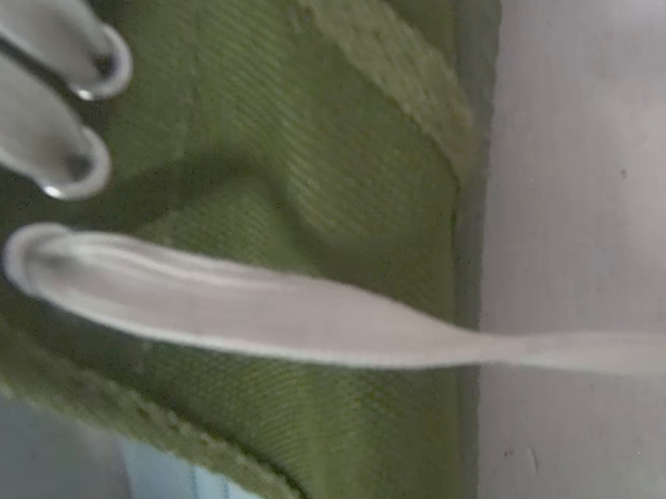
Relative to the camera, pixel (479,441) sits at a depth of 10.3cm.
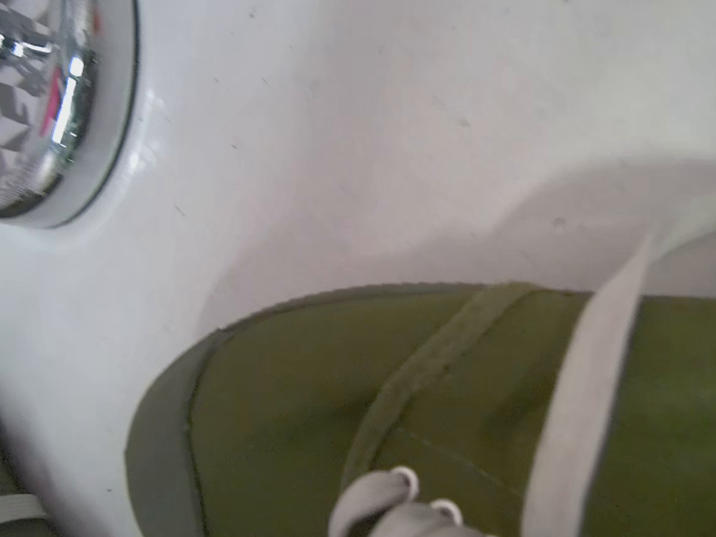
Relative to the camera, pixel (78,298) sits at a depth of 21.8cm.
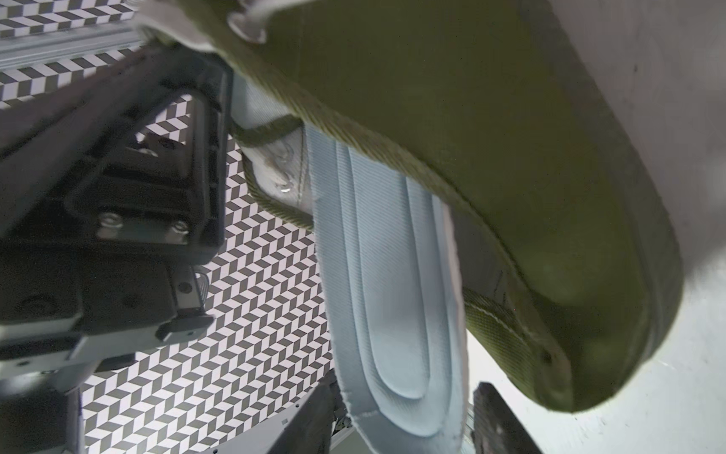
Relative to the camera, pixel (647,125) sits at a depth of 7.6cm.
